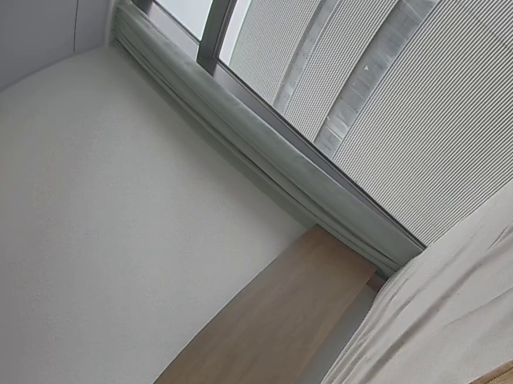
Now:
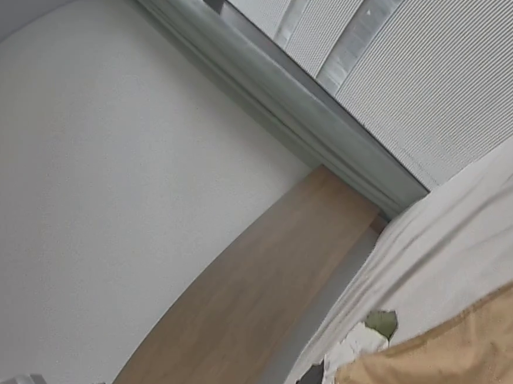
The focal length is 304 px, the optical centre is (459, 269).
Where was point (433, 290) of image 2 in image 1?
[419, 369]
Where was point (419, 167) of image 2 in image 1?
[416, 224]
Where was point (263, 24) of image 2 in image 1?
[259, 87]
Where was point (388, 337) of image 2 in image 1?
out of view
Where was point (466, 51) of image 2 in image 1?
[453, 104]
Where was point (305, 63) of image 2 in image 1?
[302, 125]
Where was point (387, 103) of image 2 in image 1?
[378, 160]
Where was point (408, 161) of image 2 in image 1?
[402, 218]
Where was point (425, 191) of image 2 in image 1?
[421, 248]
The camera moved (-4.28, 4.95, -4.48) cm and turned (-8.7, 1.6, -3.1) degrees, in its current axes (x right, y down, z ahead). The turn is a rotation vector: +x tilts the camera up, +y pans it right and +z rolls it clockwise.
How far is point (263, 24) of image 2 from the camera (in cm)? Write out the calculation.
Match in image 1: (259, 87)
Lens distortion: too large to triangulate
Estimated depth ~ 109.9 cm
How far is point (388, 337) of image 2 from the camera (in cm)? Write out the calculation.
Match in image 1: out of view, so can't triangulate
Estimated depth ~ 57.5 cm
